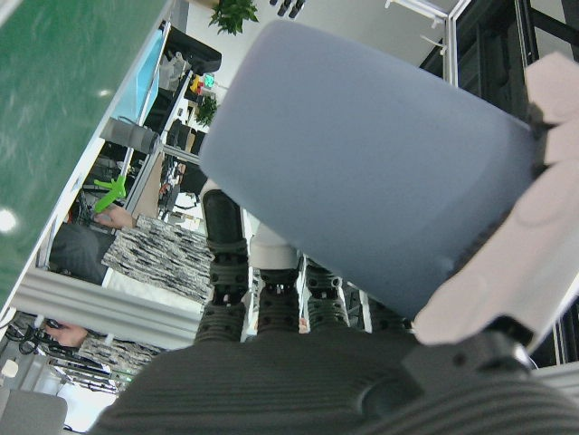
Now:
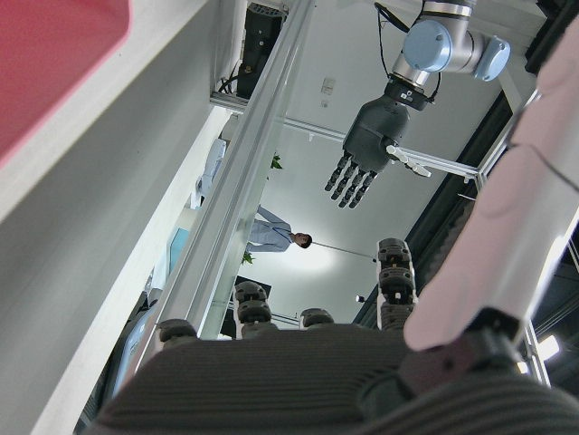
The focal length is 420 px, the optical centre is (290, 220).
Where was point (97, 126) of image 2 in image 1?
out of view
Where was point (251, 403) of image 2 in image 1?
on the gripper
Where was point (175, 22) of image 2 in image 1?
out of view
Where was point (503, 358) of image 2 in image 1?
on the gripper
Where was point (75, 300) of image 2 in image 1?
out of view
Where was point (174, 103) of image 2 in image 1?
out of view
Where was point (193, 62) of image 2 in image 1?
out of view
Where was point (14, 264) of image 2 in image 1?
out of view
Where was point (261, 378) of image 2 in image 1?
on the gripper
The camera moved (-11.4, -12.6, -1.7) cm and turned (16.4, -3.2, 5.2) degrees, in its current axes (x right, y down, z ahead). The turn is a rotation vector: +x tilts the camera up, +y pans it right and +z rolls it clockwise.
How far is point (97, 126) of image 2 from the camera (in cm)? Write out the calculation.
In image 1: out of view, so can't triangulate
Depth ~ 51.0 cm
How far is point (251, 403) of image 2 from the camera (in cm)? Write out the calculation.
In image 1: it moves with the camera, so can't triangulate
Depth ~ 8.8 cm
